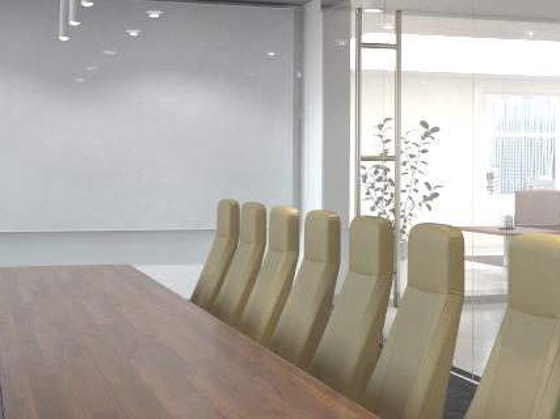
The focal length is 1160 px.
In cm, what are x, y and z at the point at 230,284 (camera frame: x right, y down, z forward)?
(-32, 49, 771)

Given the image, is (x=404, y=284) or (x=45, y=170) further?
(x=45, y=170)

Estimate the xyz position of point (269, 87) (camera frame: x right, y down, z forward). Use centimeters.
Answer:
(-12, -137, 1297)

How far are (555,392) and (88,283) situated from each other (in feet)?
14.8

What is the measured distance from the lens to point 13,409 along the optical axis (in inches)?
143

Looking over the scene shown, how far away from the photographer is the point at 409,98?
9723mm

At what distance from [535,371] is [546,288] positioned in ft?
0.86

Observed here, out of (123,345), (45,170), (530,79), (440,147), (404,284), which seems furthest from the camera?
(45,170)

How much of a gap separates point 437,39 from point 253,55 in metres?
4.12

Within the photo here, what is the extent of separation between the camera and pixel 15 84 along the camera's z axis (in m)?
12.3

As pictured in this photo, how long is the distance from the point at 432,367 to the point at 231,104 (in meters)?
8.82

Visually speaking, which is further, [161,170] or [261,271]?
[161,170]

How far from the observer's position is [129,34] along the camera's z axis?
41.3 ft

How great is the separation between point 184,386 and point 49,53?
8985 millimetres

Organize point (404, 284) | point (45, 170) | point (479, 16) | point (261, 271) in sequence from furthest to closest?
point (45, 170) → point (404, 284) → point (479, 16) → point (261, 271)

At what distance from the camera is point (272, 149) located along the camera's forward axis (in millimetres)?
13006

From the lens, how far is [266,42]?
42.5 ft

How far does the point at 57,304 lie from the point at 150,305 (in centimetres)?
50

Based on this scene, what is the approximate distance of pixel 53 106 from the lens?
40.8 feet

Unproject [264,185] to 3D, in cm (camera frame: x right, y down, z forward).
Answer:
(-17, -27, 1300)

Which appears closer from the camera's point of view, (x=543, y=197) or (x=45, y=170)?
(x=543, y=197)

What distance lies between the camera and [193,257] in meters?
13.0

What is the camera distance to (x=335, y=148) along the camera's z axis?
38.8 ft
